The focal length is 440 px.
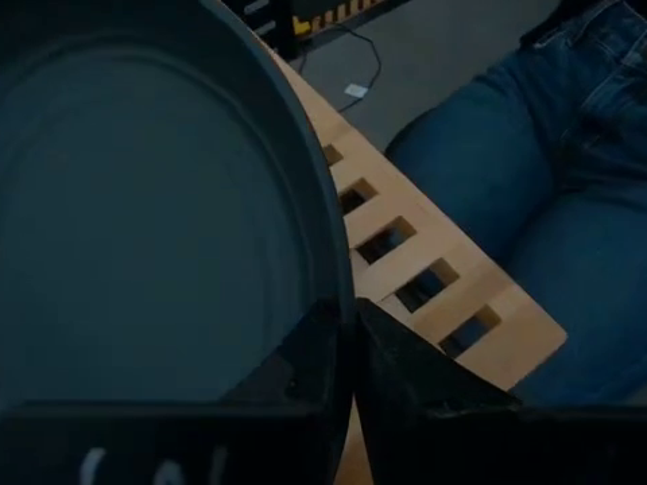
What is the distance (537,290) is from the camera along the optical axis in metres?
0.435

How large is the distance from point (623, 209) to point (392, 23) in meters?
1.336

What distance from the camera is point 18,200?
0.500ft

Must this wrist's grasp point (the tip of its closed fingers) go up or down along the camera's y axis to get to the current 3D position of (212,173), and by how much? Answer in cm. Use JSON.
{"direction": "up", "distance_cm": 4.2}

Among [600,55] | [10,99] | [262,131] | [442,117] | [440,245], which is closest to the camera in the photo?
[262,131]

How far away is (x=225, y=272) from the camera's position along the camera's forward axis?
13.3cm

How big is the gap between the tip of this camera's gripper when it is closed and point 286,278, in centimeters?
2.7

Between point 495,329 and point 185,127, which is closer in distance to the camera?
point 185,127

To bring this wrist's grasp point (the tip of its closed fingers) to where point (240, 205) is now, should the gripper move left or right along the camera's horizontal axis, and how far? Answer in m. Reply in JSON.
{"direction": "left", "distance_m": 0.032}

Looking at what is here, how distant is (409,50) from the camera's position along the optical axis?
4.846 feet

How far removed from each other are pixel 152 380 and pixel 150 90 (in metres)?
0.093

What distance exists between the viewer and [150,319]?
13.7 cm

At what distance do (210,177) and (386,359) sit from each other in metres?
0.086

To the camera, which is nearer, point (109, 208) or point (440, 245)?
point (109, 208)

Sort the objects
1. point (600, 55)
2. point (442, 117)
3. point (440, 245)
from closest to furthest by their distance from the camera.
point (440, 245) < point (600, 55) < point (442, 117)

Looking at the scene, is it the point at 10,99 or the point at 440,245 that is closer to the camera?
the point at 10,99

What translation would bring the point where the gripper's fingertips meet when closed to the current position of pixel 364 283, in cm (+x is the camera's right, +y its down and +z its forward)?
(1.1, -0.3, 7.8)

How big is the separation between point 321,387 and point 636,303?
45.4 centimetres

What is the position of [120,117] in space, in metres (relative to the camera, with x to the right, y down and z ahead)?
(-0.068, -0.041, 0.143)

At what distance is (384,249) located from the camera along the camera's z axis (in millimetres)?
200

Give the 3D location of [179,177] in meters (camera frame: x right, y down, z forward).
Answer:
(-0.046, -0.021, 0.138)

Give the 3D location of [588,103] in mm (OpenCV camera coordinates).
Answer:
(271, -143, 454)

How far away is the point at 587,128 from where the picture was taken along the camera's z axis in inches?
18.07

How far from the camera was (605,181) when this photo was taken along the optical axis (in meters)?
0.453

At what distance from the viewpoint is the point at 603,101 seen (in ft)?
1.458

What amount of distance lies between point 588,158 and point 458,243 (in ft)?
1.162
